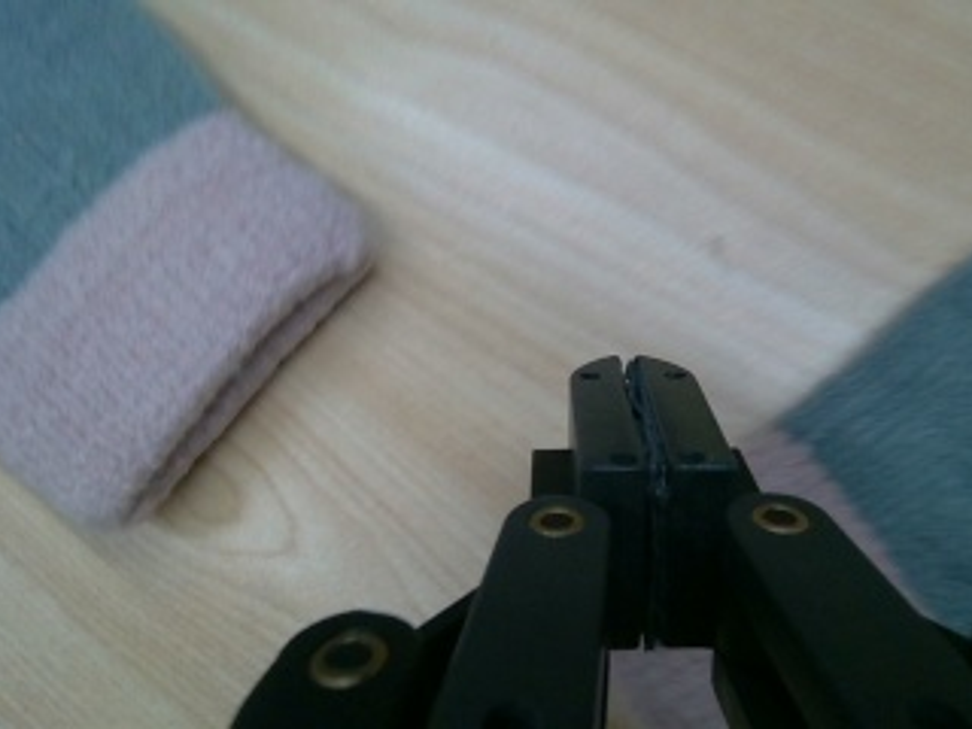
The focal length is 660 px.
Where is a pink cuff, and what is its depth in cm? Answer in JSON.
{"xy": [156, 320], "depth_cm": 12.7}
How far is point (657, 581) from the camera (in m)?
0.08
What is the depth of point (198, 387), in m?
0.12
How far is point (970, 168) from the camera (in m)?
0.15
